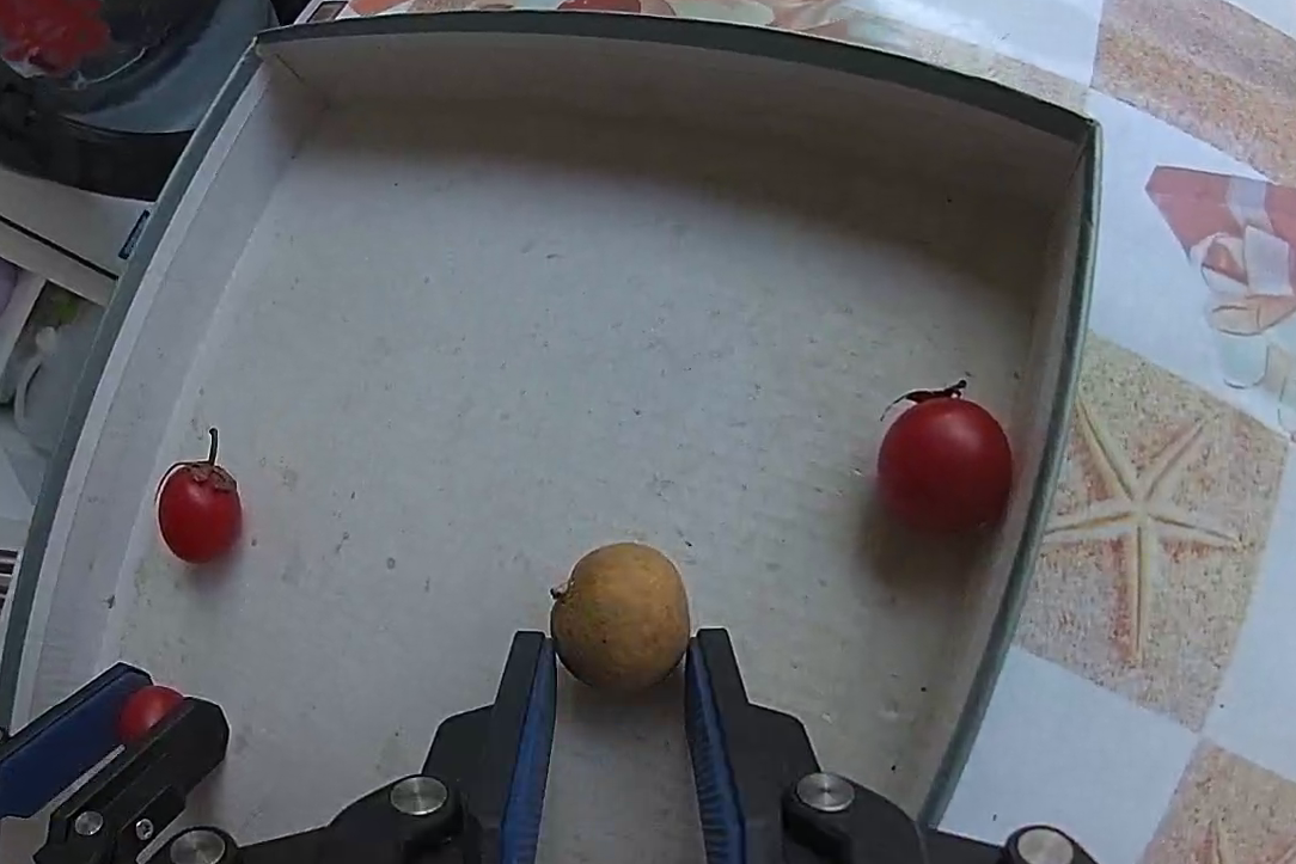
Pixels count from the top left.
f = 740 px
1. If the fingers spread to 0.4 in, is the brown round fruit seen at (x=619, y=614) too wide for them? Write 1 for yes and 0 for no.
1
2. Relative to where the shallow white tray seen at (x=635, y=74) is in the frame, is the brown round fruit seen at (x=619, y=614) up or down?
Down.
